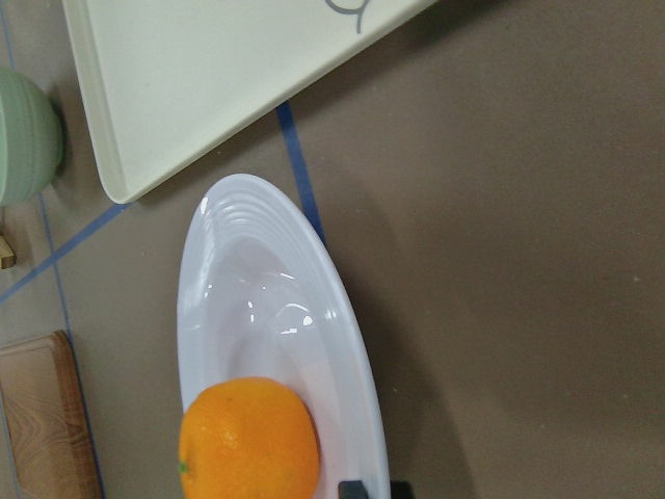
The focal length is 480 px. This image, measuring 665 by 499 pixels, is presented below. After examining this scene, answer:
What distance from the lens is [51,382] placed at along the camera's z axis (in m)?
0.534

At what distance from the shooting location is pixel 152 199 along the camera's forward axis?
362 millimetres

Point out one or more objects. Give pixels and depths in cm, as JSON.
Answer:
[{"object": "orange", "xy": [250, 442], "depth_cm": 20.0}, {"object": "plate", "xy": [271, 301], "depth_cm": 24.9}]

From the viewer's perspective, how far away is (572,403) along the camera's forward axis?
170mm

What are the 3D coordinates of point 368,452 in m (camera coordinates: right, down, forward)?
(0.012, 0.067, 0.157)

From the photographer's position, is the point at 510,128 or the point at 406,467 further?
the point at 406,467

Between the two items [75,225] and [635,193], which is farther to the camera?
[75,225]

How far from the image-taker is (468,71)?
0.183 metres

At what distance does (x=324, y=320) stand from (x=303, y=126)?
111 millimetres

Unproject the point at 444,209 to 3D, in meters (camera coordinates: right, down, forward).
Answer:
(0.046, -0.016, 0.196)

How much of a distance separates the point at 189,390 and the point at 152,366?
114 mm

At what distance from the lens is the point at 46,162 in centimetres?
44.1

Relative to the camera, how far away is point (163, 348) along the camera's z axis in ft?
1.236

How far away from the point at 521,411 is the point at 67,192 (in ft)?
1.518

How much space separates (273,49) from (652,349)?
21.3cm

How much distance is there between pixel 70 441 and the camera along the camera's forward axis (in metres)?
0.512

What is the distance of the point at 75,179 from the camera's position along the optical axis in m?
0.459

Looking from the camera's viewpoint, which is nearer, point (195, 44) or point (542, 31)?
point (542, 31)
